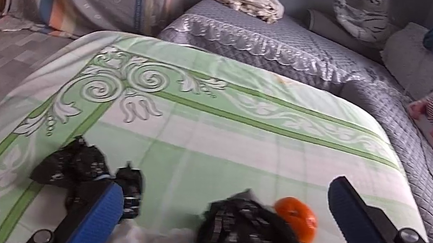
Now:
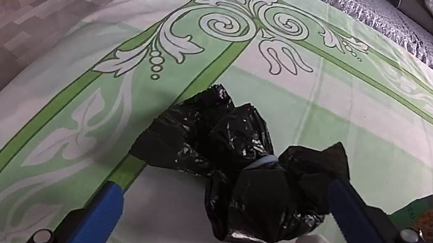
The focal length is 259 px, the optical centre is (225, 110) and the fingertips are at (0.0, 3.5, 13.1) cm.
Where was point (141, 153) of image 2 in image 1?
[36, 178]
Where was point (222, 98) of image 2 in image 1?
[81, 144]
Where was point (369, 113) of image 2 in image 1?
[208, 139]
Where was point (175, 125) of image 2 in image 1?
[54, 161]
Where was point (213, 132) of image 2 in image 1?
[72, 163]
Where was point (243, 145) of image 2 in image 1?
[88, 169]
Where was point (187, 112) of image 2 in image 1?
[63, 154]
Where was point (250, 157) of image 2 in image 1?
[92, 175]
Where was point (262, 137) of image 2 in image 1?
[100, 164]
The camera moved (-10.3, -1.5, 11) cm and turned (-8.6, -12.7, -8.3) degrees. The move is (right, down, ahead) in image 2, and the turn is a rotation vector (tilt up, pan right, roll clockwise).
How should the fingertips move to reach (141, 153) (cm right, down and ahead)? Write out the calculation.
In image 1: (36, 178)
Lens distortion: too large to triangulate
Estimated depth: about 14.1 cm
Right of the camera: about -4.8 cm
Down from the camera: about 2.4 cm
From the fingertips = (right, down, depth) - fingertips = (-4.8, 2.4, 14.1) - (0.0, 3.5, 13.1) = (-4.8, -1.1, 1.0) cm
Would closing now pinch that exact spot? maybe
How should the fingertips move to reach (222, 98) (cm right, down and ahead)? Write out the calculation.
In image 1: (81, 144)
Lens distortion: too large to triangulate
Estimated depth: about 18.1 cm
Right of the camera = (x - centre x) * depth / focal length = (222 - 225) * 18.1 / 259 = -0.2 cm
Down from the camera = (y - centre y) * depth / focal length = (98 - 110) * 18.1 / 259 = -0.8 cm
From the fingertips = (right, down, depth) - fingertips = (-0.2, -0.8, 18.1) - (0.0, 3.5, 13.1) = (-0.2, -4.3, 5.0) cm
Would closing now pinch that exact spot? no
